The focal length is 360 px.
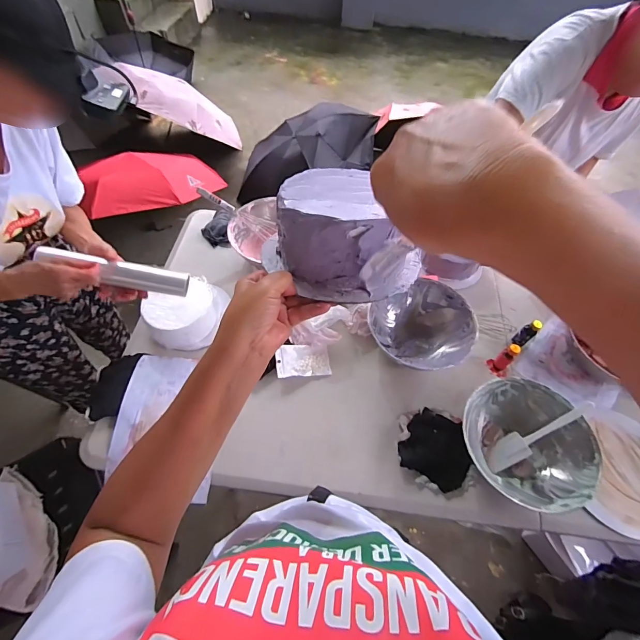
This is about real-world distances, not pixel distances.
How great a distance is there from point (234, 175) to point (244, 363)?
2.59 meters

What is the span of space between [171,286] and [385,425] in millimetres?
529

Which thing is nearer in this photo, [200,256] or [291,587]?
[291,587]

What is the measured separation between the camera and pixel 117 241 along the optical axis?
78.80 inches

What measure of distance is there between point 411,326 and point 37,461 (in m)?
1.15

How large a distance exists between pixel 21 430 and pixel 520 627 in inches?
81.29

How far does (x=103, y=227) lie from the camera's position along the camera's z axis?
73.96 inches

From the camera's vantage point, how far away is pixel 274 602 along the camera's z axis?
0.24 metres

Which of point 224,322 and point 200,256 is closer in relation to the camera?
point 224,322

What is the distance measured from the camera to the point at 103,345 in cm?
121.4

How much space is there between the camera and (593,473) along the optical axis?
26.12 inches

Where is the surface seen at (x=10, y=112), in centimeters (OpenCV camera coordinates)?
(-53.7, -36.0, 62.0)

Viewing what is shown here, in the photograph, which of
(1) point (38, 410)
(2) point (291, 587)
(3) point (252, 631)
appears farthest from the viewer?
(1) point (38, 410)

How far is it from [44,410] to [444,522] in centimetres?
175.3

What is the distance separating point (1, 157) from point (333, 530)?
2.705 ft

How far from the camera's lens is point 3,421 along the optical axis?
1.53m

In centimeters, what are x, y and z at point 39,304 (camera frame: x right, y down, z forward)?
(-67.5, -3.8, 85.9)

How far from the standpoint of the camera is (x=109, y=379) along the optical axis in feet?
2.66

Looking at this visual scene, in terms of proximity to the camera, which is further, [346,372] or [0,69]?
[346,372]

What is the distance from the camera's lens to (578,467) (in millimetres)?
694

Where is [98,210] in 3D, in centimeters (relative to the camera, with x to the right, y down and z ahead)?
(-105.3, -52.0, 169.9)

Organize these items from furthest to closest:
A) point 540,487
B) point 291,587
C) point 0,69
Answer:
point 540,487
point 0,69
point 291,587

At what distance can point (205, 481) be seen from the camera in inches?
27.88
